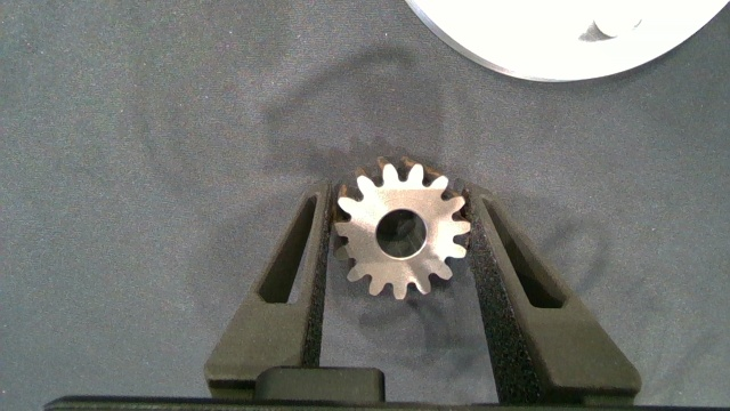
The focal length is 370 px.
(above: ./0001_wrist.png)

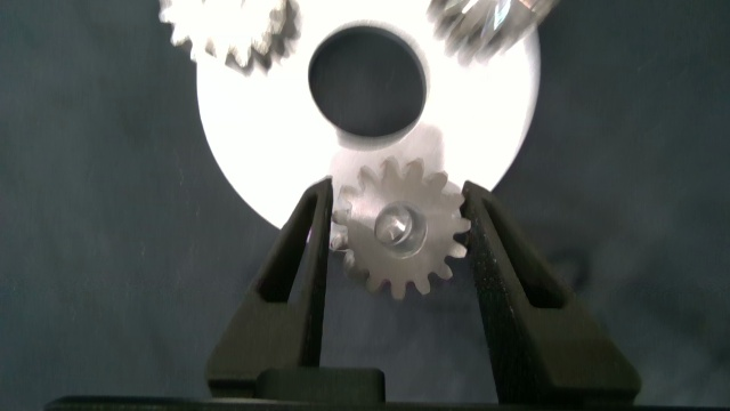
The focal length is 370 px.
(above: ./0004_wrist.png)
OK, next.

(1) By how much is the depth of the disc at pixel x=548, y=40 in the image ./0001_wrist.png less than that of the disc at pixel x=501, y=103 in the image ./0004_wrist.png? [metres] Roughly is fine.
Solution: 0.04m.
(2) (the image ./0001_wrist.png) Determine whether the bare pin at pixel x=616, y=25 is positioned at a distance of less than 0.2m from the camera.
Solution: Yes.
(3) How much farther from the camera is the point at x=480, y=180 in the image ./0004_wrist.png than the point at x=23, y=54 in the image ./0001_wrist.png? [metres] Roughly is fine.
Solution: 0.05m.
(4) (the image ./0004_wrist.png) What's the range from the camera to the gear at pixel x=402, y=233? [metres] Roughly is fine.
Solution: About 0.12m.
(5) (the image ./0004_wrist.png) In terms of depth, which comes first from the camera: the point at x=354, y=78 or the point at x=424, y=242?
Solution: The point at x=424, y=242.
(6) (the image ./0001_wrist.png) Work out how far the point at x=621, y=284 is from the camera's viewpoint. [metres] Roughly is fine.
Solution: About 0.15m.
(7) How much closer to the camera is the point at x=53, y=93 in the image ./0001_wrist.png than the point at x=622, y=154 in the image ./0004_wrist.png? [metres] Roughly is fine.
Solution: 0.05m.
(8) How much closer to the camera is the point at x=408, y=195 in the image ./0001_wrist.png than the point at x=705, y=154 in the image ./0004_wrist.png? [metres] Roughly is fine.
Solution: 0.06m.
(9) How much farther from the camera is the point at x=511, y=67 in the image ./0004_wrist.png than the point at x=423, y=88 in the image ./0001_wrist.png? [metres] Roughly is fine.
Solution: 0.03m.
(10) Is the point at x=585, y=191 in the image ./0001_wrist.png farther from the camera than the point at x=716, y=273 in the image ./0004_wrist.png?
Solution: No.
